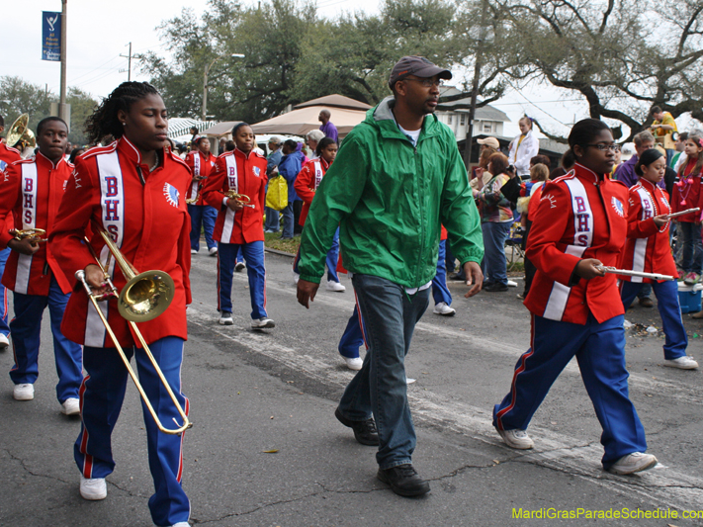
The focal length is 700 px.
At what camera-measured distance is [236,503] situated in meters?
3.37

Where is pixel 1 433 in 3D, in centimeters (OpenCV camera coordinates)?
(-214, 104, 432)

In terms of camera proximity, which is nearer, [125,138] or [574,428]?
[125,138]

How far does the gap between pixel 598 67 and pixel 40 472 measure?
83.1ft

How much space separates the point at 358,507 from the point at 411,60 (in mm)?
2254

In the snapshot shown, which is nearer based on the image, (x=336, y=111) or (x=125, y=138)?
(x=125, y=138)

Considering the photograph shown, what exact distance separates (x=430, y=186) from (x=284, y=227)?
39.3ft

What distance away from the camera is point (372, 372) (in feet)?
11.9

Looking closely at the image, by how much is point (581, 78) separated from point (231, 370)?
23.4 meters

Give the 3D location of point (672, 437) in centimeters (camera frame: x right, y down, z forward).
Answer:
(204, 110, 443)

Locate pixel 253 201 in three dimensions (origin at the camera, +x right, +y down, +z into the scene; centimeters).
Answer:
(-106, -68, 763)

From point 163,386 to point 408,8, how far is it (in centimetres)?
4058

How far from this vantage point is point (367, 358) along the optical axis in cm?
390

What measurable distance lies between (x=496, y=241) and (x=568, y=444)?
5851 millimetres

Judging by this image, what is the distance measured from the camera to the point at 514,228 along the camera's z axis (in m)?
12.1

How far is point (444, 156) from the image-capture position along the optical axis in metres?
3.72

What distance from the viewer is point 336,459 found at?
3.95m

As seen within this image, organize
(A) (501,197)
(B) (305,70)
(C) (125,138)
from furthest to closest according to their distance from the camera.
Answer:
(B) (305,70) → (A) (501,197) → (C) (125,138)

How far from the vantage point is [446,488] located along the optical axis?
3.57m

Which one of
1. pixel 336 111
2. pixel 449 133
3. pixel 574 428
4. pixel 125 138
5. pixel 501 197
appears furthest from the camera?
pixel 336 111

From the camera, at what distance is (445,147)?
12.3 feet

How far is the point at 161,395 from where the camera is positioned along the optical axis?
2.98 meters
